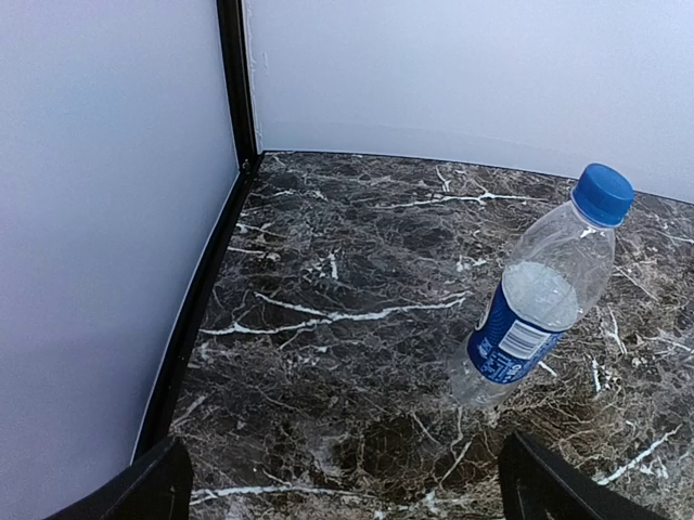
If the robot picked up the bottle and carried it over to the blue cap at pixel (603,195), would it move up or down in the image?
A) down B) up
B)
As pictured, is the blue cap at pixel (603,195) to the left or the right of the gripper fingers?
A) left B) right
B)
hey, quick one: which side does the bottle need to scoot toward to be centred horizontally in the picture?
A) right B) left
B)
